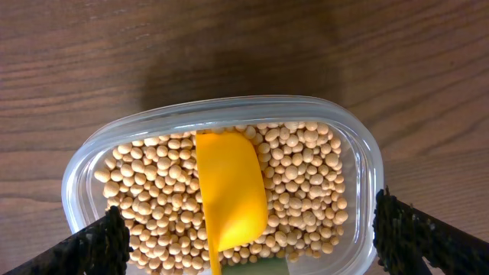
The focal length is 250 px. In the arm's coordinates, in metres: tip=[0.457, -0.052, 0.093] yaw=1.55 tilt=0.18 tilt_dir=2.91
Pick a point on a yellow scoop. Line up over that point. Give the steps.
Yellow scoop: at (230, 174)
Going straight down, the gripper lands at: (239, 188)
Error right in the image ≈ -0.005 m
Error up in the image ≈ 0.007 m
Image right, in the arm's axes = (cos(yaw), sin(yaw)) = (cos(1.55), sin(1.55)) = (0.021, 1.000)
Image up, in the arm's axes = (-sin(yaw), cos(yaw)) = (-1.000, 0.021)
Move = error right × image right + error up × image up = -0.005 × (0.021, 1.000) + 0.007 × (-1.000, 0.021) = (-0.007, -0.005) m
Target = tip + move = (0.457, -0.052) + (-0.007, -0.005) = (0.450, -0.057) m
Length of the move = √((-0.007)² + (-0.005)²) = 0.009 m
Already lined up (within 0.02 m)? 0.009 < 0.02, so yes
